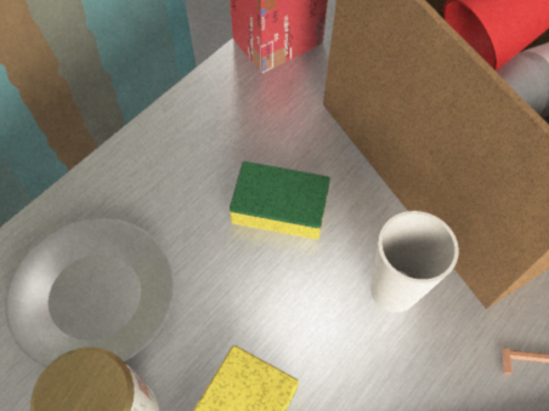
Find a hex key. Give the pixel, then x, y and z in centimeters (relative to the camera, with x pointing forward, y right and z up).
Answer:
(527, 357), at (50.8, 24.1, -14.5)

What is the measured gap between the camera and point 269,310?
21.17 inches

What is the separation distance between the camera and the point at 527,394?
49.7 centimetres

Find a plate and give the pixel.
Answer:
[90,291]

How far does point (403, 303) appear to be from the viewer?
0.506 m

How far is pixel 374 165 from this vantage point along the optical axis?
61.8 cm

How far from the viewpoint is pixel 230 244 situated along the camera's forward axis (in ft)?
1.885

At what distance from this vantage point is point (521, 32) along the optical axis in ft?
1.473

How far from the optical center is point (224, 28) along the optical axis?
1672 millimetres

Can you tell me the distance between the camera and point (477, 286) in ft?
1.756
